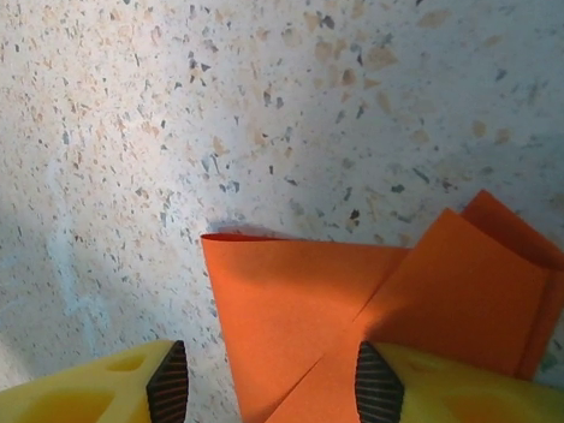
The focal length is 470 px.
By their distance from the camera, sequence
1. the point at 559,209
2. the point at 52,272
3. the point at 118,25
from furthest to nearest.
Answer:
the point at 52,272, the point at 118,25, the point at 559,209

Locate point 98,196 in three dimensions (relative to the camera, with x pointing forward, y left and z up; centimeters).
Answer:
(15.2, 6.0, 0.5)

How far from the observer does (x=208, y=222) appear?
0.116 m

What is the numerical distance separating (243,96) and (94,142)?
0.226 feet

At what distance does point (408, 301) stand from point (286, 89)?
4.4 cm

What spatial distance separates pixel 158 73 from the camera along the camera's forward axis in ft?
0.365

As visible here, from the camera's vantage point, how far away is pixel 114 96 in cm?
12.7

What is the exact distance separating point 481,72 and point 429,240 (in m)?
0.027

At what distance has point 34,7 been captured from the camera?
142 millimetres

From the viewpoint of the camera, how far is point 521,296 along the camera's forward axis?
0.229 ft

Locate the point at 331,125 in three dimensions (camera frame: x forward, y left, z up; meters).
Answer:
(0.083, -0.009, 0.015)

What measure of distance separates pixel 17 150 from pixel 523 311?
0.624 feet

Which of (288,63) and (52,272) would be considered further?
(52,272)

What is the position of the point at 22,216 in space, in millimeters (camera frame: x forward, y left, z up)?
(207, 117, -2)

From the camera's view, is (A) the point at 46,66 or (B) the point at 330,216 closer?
(B) the point at 330,216

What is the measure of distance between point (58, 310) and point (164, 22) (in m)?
0.159

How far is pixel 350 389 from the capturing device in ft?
0.327

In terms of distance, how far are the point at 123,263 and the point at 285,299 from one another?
74mm

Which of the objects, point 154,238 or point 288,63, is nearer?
point 288,63

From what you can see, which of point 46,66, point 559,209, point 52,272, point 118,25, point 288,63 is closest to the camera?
point 559,209

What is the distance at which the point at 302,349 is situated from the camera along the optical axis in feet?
0.341

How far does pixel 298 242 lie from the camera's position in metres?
0.096

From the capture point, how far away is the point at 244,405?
0.420ft
